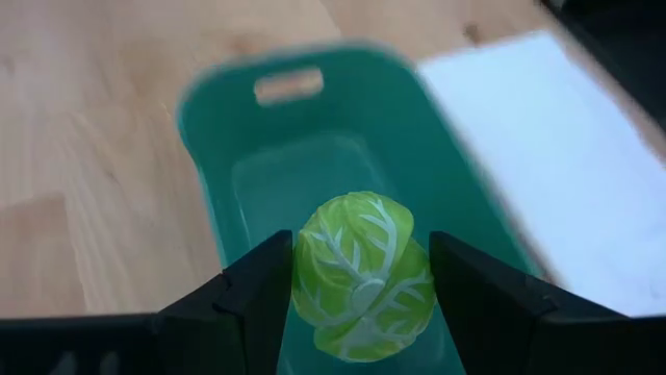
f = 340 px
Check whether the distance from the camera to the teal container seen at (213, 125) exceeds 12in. No
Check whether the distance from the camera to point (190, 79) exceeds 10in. No
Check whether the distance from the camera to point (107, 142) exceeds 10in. No
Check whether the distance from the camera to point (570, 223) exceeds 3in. Yes
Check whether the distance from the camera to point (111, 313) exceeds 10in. No
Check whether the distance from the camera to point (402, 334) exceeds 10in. No
